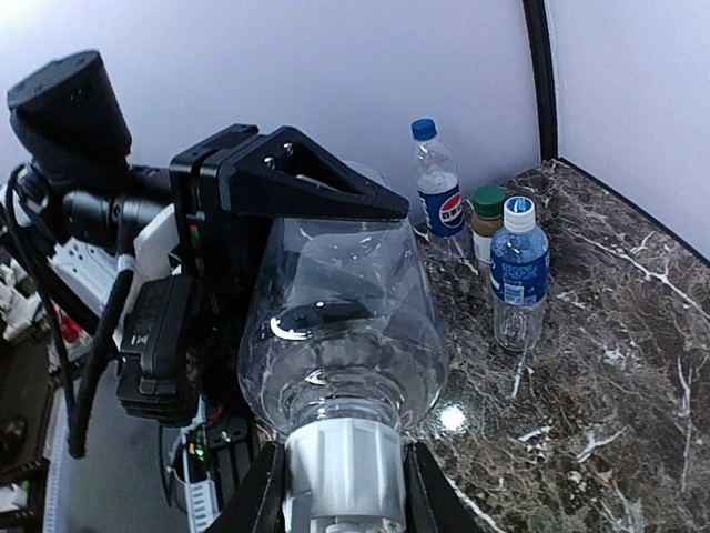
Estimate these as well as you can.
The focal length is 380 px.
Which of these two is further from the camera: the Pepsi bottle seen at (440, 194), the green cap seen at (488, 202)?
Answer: The Pepsi bottle.
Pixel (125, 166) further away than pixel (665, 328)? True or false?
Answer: False.
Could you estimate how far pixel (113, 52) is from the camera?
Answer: 0.409 m.
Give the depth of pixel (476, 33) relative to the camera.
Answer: 0.548 m.
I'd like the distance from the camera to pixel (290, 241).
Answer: 0.148 m.
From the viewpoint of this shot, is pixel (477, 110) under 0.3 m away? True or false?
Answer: False.
